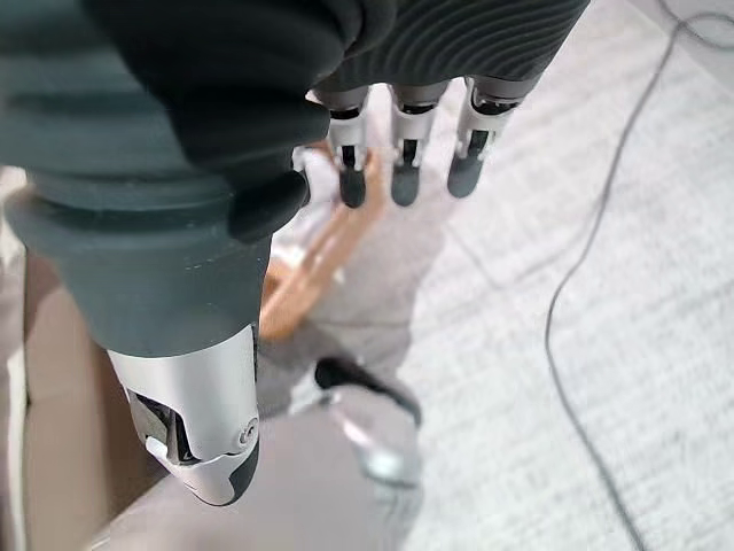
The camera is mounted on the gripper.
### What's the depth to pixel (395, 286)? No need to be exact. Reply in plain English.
Around 65 cm.

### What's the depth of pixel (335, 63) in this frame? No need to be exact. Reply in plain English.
That's 6 cm.

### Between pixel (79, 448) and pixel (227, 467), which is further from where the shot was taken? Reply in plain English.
Farther: pixel (79, 448)

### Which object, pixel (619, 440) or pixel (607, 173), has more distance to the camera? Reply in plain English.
I think pixel (607, 173).

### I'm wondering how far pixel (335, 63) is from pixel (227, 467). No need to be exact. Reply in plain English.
About 9 cm apart.

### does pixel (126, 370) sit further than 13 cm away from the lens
no

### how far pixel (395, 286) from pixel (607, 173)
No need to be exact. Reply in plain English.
They're about 44 cm apart.

